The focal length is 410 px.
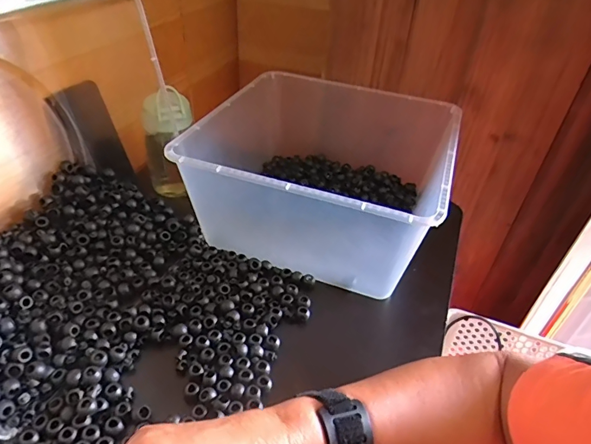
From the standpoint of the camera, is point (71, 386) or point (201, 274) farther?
point (201, 274)

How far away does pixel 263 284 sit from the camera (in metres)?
0.483

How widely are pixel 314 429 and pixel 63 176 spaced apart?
1.353 ft

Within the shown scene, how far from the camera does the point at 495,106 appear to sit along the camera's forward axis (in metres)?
0.639

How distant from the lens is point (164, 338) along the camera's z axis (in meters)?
0.423

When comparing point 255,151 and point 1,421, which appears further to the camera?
point 255,151

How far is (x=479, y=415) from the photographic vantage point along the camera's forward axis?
0.315 m

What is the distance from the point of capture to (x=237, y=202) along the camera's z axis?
452 millimetres

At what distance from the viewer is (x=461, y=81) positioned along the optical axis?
2.122ft

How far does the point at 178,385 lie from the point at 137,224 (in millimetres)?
206

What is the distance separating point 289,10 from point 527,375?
73.0 cm

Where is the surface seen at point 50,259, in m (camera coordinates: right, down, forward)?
(-0.269, 0.041, 0.455)

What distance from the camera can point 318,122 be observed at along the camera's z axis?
0.717 m

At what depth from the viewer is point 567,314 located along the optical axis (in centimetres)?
79.3

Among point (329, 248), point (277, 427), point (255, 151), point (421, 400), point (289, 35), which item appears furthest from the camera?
point (289, 35)

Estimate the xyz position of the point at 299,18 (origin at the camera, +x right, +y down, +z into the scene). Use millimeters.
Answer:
(7, -385, 785)

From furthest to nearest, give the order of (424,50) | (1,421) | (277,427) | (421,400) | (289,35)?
(289,35), (424,50), (1,421), (421,400), (277,427)

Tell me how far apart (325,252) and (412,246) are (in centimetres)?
9.9

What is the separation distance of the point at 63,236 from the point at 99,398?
201mm

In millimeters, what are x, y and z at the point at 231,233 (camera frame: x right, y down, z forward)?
(-78, 13, 501)

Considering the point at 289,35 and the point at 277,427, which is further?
the point at 289,35

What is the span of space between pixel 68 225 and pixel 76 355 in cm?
17.2

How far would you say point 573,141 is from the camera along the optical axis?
27.37 inches
